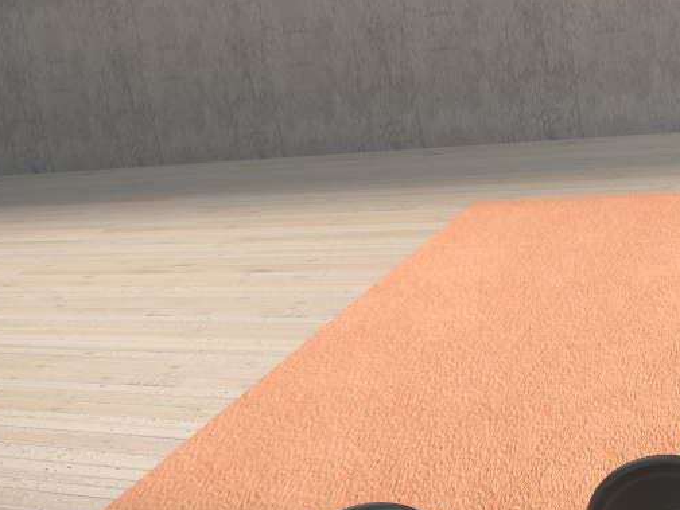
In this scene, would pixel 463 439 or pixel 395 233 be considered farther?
pixel 395 233

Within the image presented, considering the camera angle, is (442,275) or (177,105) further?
(177,105)

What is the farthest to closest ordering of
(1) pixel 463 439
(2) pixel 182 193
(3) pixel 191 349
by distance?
(2) pixel 182 193 → (3) pixel 191 349 → (1) pixel 463 439

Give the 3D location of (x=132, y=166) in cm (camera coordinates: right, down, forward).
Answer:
(-75, -32, 427)

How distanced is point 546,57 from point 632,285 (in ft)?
4.71

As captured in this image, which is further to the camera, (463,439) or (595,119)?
(595,119)

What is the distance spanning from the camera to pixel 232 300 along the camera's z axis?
2.51 metres

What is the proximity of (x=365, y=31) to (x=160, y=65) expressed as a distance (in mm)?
793

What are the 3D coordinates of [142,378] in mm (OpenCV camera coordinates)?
(-355, 221, 2146)

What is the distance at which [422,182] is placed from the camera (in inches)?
130

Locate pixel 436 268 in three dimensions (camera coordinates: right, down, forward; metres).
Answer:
(0.20, 0.03, 2.51)

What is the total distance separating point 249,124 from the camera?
401 centimetres

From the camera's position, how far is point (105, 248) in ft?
10.3

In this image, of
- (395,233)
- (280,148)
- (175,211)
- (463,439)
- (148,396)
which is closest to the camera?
(463,439)

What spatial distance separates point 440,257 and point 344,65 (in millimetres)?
1369

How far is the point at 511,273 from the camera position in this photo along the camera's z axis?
2.40 m

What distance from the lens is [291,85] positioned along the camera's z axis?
12.8 feet

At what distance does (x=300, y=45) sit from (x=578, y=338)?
2.06 metres

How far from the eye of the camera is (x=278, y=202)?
335cm

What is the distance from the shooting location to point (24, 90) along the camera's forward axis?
4373 mm

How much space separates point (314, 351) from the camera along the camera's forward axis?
214cm

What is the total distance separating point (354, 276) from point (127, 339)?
503mm

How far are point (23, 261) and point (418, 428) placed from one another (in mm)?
1681
